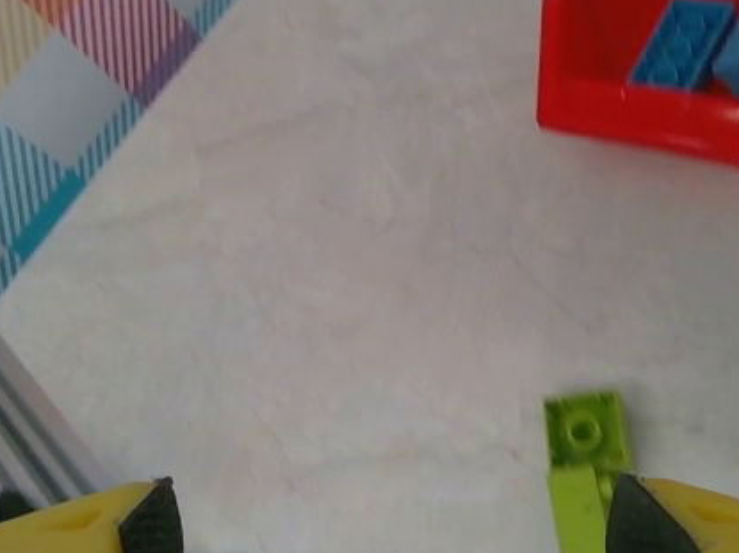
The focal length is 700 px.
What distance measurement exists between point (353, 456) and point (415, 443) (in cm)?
3.5

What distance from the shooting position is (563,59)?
0.338m

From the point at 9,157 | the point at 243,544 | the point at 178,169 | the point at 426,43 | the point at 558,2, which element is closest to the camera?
the point at 558,2

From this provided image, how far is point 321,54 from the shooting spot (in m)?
0.509

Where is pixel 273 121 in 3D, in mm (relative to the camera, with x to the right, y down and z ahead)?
(-69, -111, 501)

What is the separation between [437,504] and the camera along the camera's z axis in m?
0.327

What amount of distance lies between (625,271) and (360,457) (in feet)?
0.523

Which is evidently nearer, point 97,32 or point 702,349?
point 702,349

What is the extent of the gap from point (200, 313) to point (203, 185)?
4.15 inches

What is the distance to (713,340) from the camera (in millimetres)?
300

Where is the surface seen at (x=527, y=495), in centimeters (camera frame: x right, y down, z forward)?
(7.0, 9.6, 30.9)

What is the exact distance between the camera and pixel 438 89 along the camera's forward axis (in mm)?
439

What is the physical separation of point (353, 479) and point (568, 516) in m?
0.119

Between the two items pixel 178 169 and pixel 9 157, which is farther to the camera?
pixel 9 157

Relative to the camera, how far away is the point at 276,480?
37.2 cm

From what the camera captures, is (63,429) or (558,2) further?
(63,429)

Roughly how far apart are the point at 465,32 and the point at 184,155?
23.0 centimetres

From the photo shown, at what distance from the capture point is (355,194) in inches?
17.08

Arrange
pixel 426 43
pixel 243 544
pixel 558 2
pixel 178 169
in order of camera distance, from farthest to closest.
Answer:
pixel 178 169 → pixel 426 43 → pixel 243 544 → pixel 558 2

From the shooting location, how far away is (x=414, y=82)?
45.3cm

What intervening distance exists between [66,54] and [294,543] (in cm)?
44.7

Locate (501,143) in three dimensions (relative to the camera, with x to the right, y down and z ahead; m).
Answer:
(0.076, -0.077, 0.398)

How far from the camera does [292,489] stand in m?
0.365
